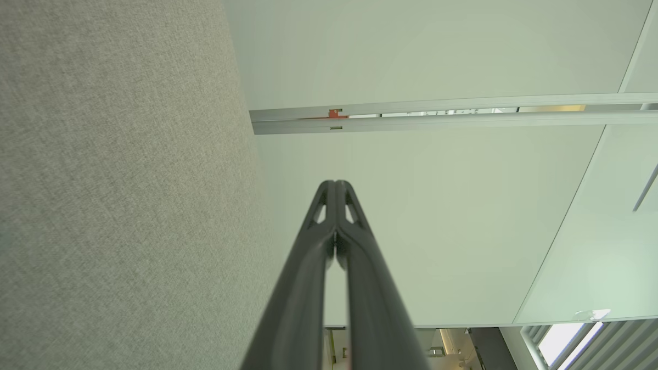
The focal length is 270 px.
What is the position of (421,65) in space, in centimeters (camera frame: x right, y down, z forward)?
(22.5, -29.1, 63.4)

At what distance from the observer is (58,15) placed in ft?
0.414

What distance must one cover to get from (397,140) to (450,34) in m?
0.279

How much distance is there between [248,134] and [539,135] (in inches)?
30.28

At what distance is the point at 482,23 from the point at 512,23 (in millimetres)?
68

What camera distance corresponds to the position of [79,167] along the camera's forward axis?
0.141 m

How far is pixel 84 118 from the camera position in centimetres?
14.2

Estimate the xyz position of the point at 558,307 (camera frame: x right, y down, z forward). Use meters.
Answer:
(0.941, 0.504, 1.075)

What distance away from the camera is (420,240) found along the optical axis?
92.7cm

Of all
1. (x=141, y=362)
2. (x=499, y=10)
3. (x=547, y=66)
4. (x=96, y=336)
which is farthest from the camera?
(x=547, y=66)

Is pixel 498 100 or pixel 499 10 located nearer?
pixel 499 10

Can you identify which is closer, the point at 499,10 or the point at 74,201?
the point at 74,201

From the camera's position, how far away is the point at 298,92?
26.93 inches

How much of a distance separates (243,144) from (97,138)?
211 mm

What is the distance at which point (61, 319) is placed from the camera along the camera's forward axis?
0.435 feet

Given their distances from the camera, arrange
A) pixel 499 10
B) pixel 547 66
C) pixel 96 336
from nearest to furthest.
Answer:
1. pixel 96 336
2. pixel 499 10
3. pixel 547 66

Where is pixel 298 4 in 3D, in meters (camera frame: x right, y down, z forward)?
(-0.069, -0.407, 0.578)

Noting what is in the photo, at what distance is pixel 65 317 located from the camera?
0.134m

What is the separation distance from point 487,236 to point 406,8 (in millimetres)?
754

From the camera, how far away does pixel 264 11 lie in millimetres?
588

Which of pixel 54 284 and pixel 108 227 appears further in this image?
pixel 108 227

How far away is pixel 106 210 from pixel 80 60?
0.088m

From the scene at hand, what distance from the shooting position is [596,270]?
954mm
